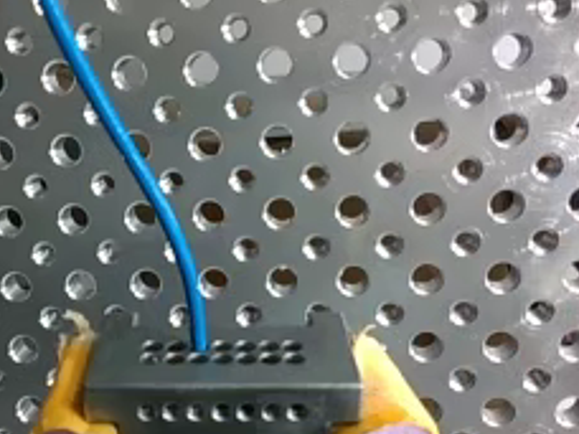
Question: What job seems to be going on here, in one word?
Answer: Wiring

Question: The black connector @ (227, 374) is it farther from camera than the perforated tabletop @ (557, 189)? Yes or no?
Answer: No.

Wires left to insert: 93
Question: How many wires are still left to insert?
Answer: There are 93 wires left to insert.

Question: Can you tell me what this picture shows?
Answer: A blue wire runs into a dark block with rows of small holes, held between yellowish gripper fingers in front of a grey surface full of round holes.

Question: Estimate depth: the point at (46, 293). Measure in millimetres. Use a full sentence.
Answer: The point at (46, 293) lies at roughly 223 millimeters from the camera.

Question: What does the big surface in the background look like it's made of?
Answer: Shiny grey metal

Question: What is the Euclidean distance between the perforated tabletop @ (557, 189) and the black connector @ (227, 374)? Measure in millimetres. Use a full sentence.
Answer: As the crow flies, the perforated tabletop @ (557, 189) to the black connector @ (227, 374) is 127 millimeters.

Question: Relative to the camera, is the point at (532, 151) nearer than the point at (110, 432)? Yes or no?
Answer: No.

